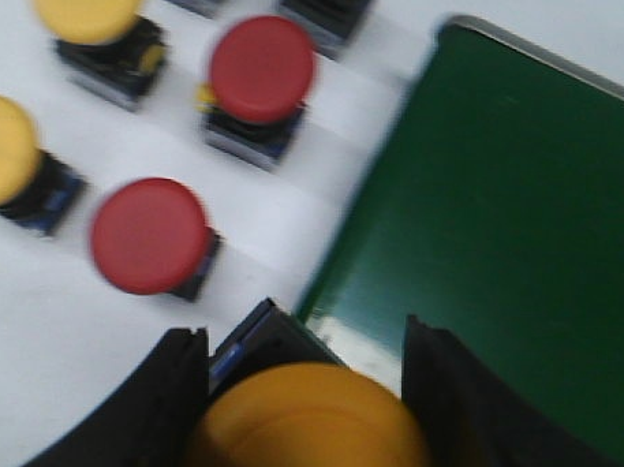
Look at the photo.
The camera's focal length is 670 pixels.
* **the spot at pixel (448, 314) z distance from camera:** 0.22 meters
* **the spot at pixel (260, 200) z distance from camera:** 0.29 meters
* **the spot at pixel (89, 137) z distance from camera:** 0.29 meters
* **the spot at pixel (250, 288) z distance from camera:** 0.29 meters
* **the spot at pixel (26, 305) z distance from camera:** 0.27 meters
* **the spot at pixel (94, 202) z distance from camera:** 0.28 meters
